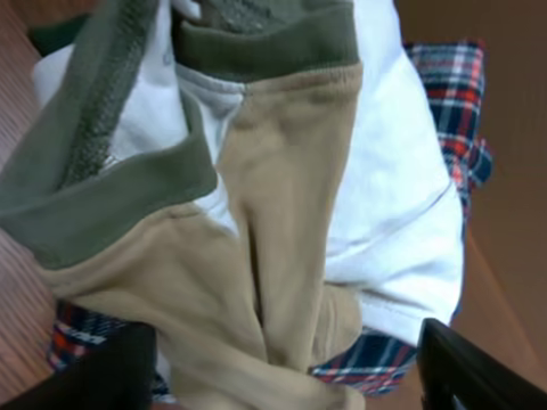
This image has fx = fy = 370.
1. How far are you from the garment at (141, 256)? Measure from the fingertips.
Looks like 4.4 cm.
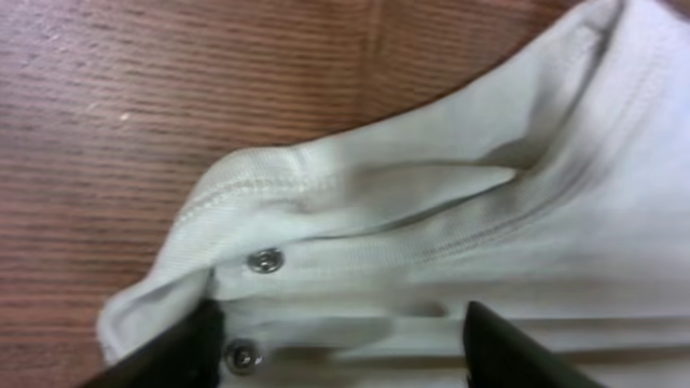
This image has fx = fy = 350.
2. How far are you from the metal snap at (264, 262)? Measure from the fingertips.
Looks like 2.7 cm.
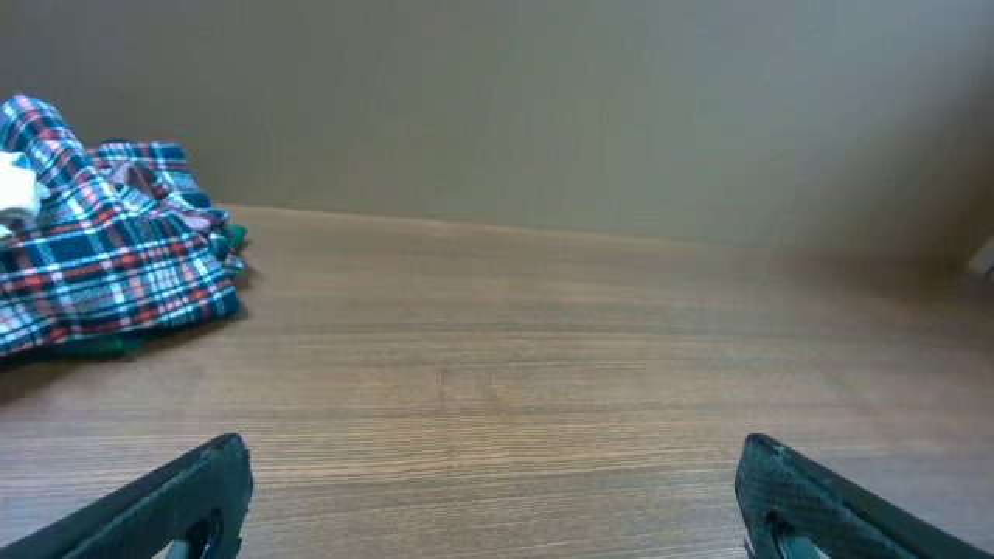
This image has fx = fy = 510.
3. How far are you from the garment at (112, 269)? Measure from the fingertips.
Looks like 34.2 cm.
